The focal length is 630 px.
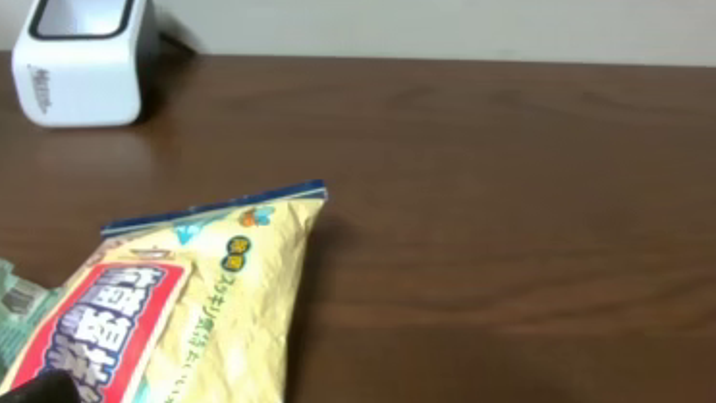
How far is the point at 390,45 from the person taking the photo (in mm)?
583

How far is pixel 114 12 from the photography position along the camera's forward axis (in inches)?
19.03

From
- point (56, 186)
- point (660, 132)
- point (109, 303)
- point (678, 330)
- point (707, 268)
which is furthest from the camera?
point (660, 132)

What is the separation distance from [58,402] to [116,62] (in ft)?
1.340

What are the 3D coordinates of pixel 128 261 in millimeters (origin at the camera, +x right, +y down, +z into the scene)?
(-99, 26, 278)

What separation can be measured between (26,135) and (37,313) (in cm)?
22.9

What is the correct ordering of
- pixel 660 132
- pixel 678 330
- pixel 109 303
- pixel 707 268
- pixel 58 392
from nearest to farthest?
pixel 58 392, pixel 109 303, pixel 678 330, pixel 707 268, pixel 660 132

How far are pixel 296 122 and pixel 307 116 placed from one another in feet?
0.044

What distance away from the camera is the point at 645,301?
0.320 meters

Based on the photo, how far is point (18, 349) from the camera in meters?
0.280

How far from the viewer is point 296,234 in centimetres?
29.7

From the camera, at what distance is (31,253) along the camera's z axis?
365mm

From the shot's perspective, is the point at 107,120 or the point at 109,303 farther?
the point at 107,120

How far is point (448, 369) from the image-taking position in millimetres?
289

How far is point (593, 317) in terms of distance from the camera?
0.313 meters

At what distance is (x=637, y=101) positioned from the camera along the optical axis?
51.2 centimetres

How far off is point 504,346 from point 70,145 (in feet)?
1.130

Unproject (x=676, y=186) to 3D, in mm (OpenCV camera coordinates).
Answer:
(214, -10, 408)

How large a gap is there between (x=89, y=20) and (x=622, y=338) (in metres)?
0.427

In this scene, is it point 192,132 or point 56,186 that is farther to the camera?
point 192,132

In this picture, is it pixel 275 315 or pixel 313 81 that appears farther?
pixel 313 81

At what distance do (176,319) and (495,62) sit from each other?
423 millimetres

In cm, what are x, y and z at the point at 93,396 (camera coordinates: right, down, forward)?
(-9.6, 7.1, 23.4)
